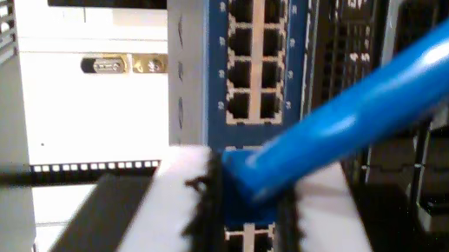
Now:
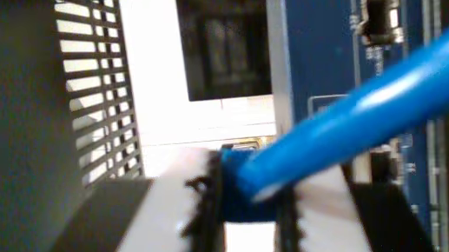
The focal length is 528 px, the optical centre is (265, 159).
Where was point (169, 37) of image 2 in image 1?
out of view
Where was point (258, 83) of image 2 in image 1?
out of view
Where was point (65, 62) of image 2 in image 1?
out of view
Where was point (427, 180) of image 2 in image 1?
out of view
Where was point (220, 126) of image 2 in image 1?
[81, 40]
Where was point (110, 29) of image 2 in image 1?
out of view
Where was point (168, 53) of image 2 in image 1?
out of view
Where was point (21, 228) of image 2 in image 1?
out of view
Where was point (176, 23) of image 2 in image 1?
out of view
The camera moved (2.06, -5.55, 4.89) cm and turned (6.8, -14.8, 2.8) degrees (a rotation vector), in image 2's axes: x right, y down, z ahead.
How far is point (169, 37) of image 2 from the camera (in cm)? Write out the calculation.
In image 1: out of view, so can't triangulate
Estimated depth ≈ 238.6 cm
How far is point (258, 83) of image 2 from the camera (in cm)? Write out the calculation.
In image 1: out of view, so can't triangulate
Estimated depth ≈ 243.7 cm
